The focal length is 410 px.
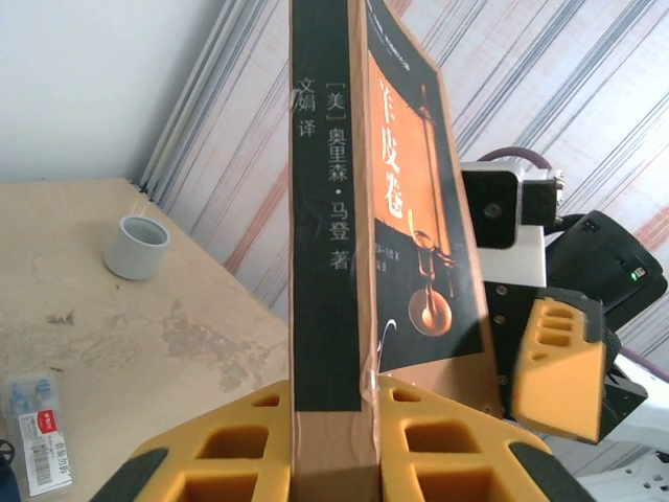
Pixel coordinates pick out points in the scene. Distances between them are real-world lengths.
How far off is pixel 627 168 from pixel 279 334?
1.990ft

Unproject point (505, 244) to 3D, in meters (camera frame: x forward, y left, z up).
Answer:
(0.212, -0.091, 0.002)

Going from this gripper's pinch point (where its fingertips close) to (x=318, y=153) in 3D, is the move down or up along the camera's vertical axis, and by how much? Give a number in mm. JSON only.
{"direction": "up", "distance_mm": 51}

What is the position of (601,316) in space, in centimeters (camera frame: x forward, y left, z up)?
(16.2, -10.9, -2.7)

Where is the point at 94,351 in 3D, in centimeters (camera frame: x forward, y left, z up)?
(48.4, 28.2, -12.4)

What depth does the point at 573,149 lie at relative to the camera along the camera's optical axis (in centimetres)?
61.6

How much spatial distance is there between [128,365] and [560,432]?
49.2 cm

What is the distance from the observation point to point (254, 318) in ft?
2.343

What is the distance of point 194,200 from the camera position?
86.5 centimetres

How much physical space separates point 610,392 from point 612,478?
20.8 centimetres

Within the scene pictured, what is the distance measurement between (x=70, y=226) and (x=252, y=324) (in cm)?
32.5

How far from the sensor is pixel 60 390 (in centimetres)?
42.7

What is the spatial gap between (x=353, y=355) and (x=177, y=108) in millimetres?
876

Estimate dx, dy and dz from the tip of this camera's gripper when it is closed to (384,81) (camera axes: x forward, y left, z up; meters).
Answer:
(0.066, -0.020, 0.100)

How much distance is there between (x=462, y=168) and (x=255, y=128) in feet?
2.110

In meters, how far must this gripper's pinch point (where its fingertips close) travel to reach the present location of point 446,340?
0.075

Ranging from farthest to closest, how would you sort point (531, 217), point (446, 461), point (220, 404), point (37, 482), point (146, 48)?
1. point (146, 48)
2. point (220, 404)
3. point (37, 482)
4. point (531, 217)
5. point (446, 461)

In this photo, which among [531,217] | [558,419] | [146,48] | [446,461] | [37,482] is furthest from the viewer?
[146,48]

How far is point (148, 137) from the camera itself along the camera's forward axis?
87.4cm

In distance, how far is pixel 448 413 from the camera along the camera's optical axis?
72 mm

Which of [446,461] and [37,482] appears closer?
[446,461]

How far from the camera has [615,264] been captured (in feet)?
0.808

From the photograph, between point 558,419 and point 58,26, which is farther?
point 58,26

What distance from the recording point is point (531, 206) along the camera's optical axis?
0.203 metres

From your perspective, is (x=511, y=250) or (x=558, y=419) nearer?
(x=558, y=419)

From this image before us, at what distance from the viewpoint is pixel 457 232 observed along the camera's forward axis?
0.597 feet

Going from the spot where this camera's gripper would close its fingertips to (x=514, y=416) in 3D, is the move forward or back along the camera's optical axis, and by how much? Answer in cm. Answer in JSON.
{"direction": "forward", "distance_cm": 4.0}
